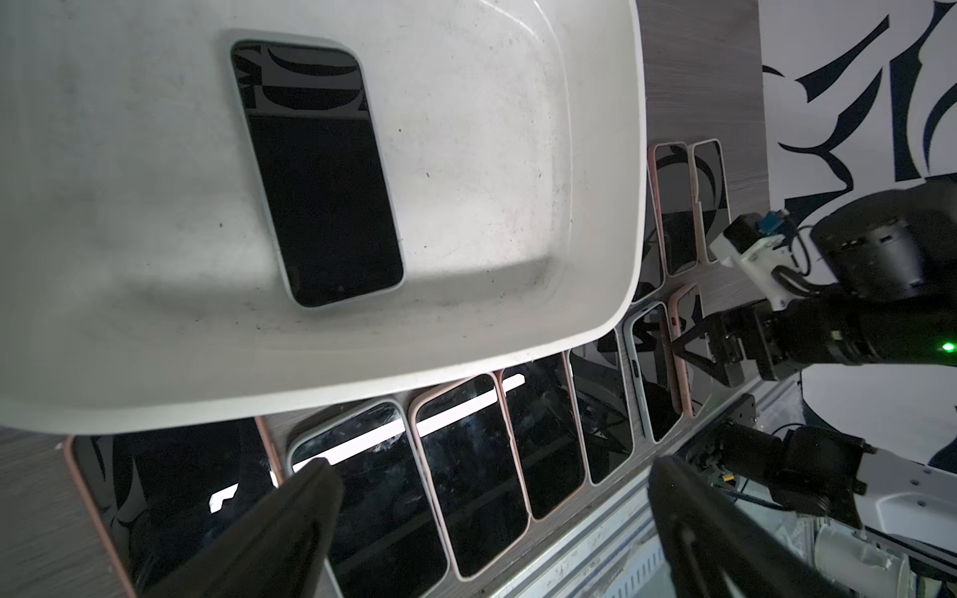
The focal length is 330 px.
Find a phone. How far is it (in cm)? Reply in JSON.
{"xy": [304, 94], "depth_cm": 20.5}
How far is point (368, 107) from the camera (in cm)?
22.3
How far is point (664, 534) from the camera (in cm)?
8.6
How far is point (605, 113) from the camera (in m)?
0.295
